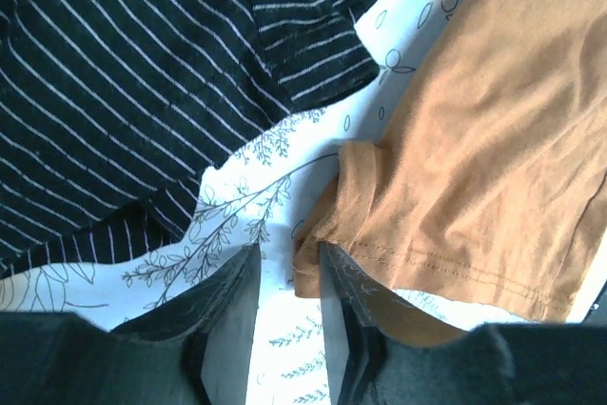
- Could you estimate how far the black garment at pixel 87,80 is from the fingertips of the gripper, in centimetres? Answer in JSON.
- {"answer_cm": 8.5}
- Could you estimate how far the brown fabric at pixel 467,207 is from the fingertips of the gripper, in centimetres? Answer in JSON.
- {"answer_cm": 8.1}
